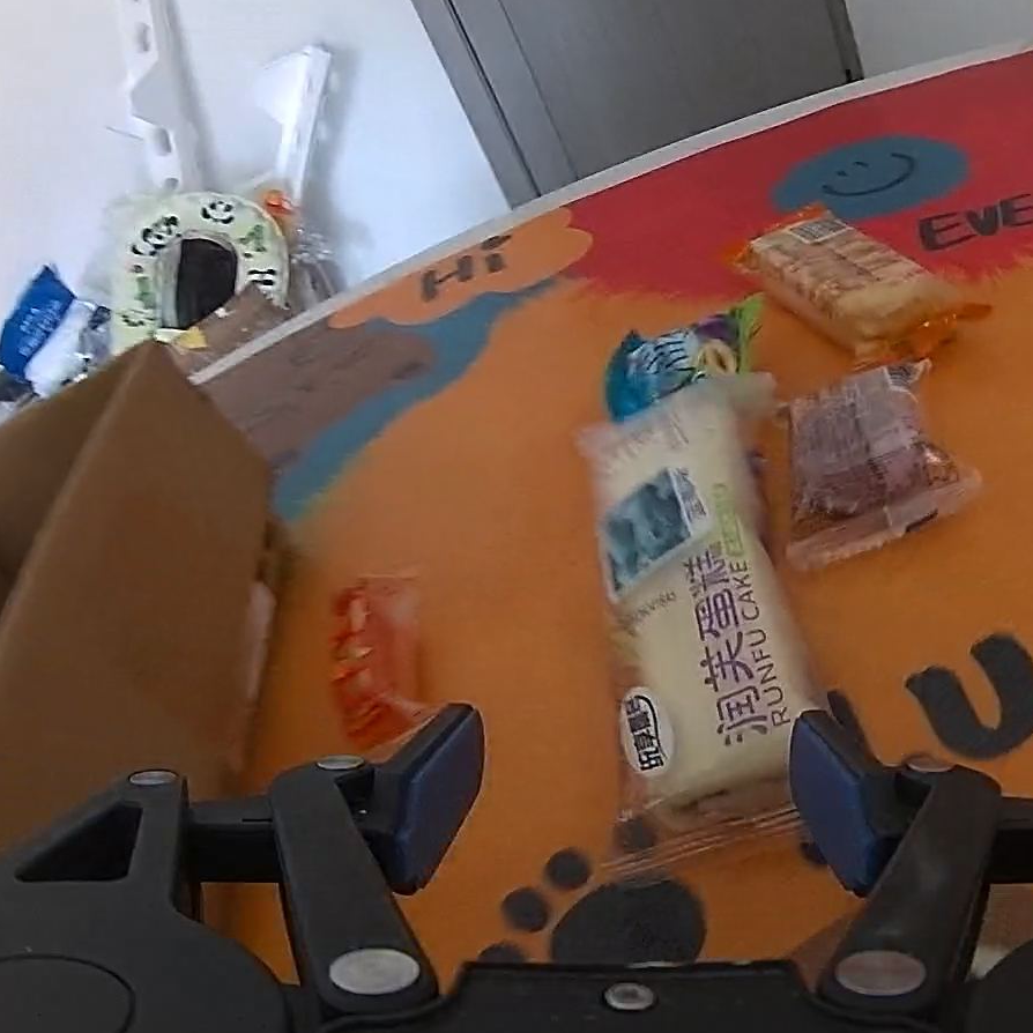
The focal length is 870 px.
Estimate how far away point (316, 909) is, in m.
0.064
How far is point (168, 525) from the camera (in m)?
0.238
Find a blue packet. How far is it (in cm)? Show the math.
Position in the image: (664, 363)
Edges: (603, 385), (761, 323)
Size in the image = √((761 − 603)² + (385 − 323)²) = 170 px
True size ≈ 5.7 cm
Depth = focal length × true size / size in the image = 870 × 5.7 / 170 = 29.2 cm
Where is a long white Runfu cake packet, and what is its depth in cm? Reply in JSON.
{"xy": [699, 611], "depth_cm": 19.0}
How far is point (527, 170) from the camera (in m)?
1.826
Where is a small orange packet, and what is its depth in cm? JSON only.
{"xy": [376, 652], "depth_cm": 23.6}
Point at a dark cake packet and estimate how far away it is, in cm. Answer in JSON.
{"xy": [872, 461], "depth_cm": 21.7}
